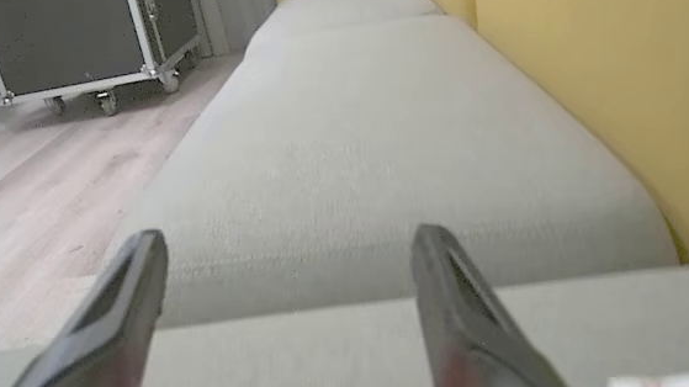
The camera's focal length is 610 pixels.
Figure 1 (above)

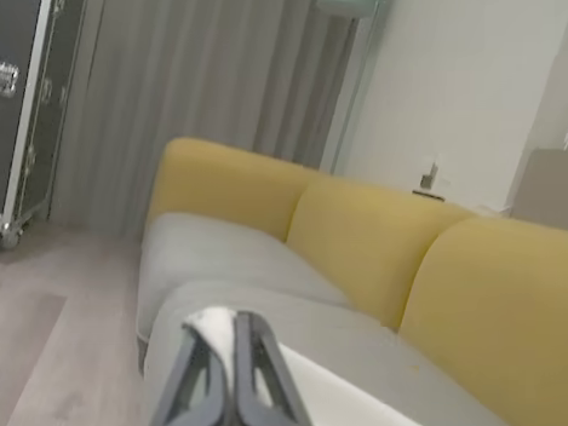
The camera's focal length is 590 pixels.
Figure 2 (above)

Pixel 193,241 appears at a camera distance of 190.3 centimetres.
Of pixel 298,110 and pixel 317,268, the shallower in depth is pixel 317,268.
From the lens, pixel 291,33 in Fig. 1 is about 165.2 centimetres away.
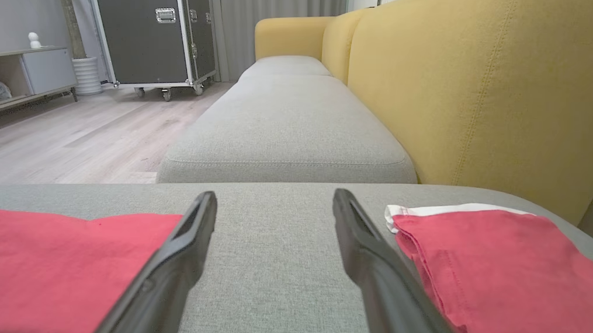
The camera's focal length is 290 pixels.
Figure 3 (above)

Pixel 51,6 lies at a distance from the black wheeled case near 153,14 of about 135.2 centimetres.
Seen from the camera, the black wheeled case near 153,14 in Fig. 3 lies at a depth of 223.2 centimetres.
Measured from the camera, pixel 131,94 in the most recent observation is 284.7 centimetres away.
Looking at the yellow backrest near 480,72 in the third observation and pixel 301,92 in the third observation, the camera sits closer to the yellow backrest near 480,72 in the third observation.
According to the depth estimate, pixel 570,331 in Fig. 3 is 17.5 centimetres from the camera.
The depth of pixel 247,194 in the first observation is 63.0 centimetres.
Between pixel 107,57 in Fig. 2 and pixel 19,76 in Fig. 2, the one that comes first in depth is pixel 19,76 in Fig. 2.
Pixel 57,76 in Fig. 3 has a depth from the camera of 228.8 centimetres.
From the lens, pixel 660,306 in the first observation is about 37.1 centimetres away.
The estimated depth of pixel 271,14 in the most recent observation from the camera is 327.1 centimetres.
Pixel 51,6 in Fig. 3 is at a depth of 259.2 centimetres.
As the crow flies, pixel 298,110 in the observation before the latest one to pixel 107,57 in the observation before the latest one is 111.0 centimetres.
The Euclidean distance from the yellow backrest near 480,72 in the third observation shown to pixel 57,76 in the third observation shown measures 302.2 centimetres.
